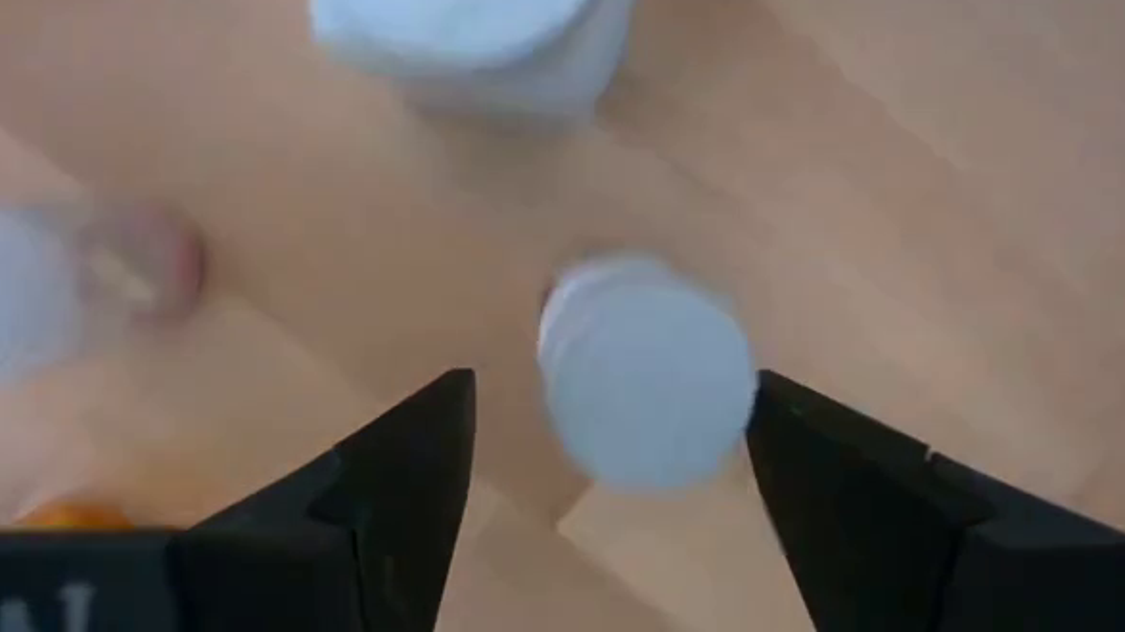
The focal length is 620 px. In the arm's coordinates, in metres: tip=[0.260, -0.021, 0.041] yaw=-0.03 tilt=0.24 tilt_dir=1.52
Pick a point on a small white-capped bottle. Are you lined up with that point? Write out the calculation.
Small white-capped bottle: pixel (644, 374)
Where the gripper would land: (619, 392)
Error right in the picture ~ 0.002 m
Error up in the picture ~ 0.008 m
Picture right, in the arm's axes = (cos(yaw), sin(yaw)) = (cos(-0.03), sin(-0.03)) = (1.000, -0.030)
Picture up, in the arm's axes = (-sin(yaw), cos(yaw)) = (0.030, 1.000)
Move = error right * picture right + error up * picture up = 0.002 * (1.000, -0.030) + 0.008 * (0.030, 1.000) = (0.002, 0.008) m
New position = tip + move = (0.260, -0.021) + (0.002, 0.008) = (0.262, -0.013) m
Distance to move = sqrt(0.002**2 + 0.008**2) = 0.008 m
Lined up (within 0.02 m)? 0.008 < 0.02, so yes
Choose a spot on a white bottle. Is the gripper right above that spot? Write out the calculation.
White bottle: pixel (468, 20)
Where the gripper would land: (619, 392)
Error right in the picture ~ -0.021 m
Error up in the picture ~ 0.053 m
Picture right, in the arm's axes = (cos(yaw), sin(yaw)) = (cos(-0.03), sin(-0.03)) = (1.000, -0.030)
Picture up, in the arm's axes = (-sin(yaw), cos(yaw)) = (0.030, 1.000)
Move = error right * picture right + error up * picture up = -0.021 * (1.000, -0.030) + 0.053 * (0.030, 1.000) = (-0.019, 0.054) m
New position = tip + move = (0.260, -0.021) + (-0.019, 0.054) = (0.241, 0.033) m
Distance to move = sqrt((-0.019)**2 + 0.054**2) = 0.057 m
Lined up (within 0.02 m)? 0.057 >= 0.02, so no
